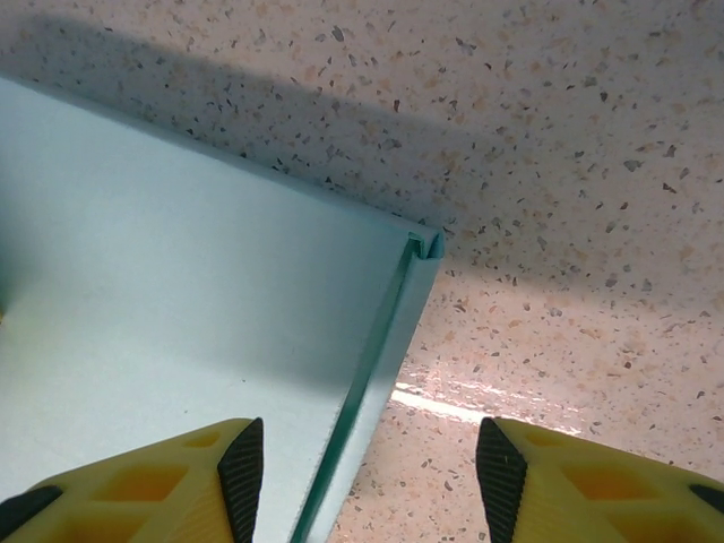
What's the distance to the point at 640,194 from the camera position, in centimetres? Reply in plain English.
From the viewpoint of this photo, the point at 640,194 is 12.7 cm away.
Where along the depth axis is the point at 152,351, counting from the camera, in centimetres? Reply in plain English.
The photo places the point at 152,351 at a depth of 16.0 cm.
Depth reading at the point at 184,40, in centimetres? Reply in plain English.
The point at 184,40 has a depth from the camera of 15.4 cm.
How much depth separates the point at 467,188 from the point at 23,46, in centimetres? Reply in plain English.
The additional distance from the camera to the point at 23,46, beyond the point at 467,188, is 3.2 cm.
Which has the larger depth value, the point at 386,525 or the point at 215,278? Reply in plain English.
Of the point at 386,525 and the point at 215,278, the camera is farther from the point at 386,525.
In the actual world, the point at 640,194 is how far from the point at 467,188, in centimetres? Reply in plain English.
The straight-line distance between the point at 640,194 and the point at 467,188 is 4.9 cm.
